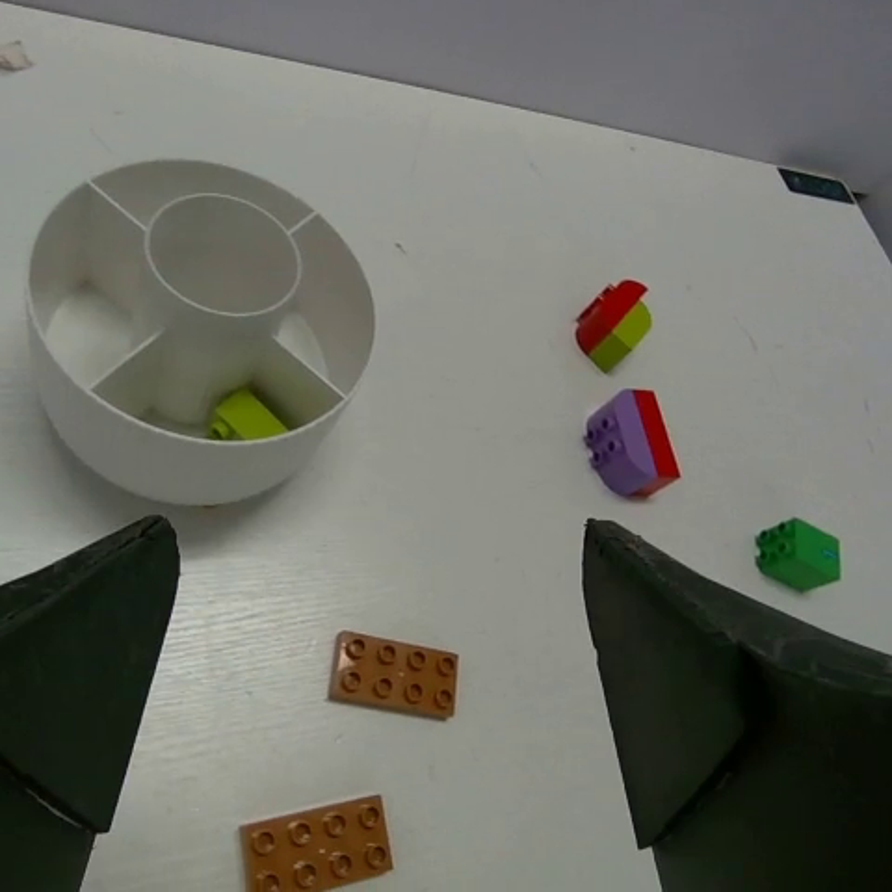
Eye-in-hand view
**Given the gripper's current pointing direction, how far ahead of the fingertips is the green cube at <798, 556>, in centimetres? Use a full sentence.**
The green cube at <798, 556> lies ahead of the gripper tips, along the gripper axis, by 16.9 centimetres.

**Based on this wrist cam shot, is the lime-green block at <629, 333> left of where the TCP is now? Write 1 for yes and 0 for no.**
0

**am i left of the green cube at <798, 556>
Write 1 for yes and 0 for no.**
1

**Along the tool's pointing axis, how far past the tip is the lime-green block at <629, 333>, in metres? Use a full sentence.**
In the gripper's forward direction, the gap from the tips to the lime-green block at <629, 333> measures 0.303 metres.

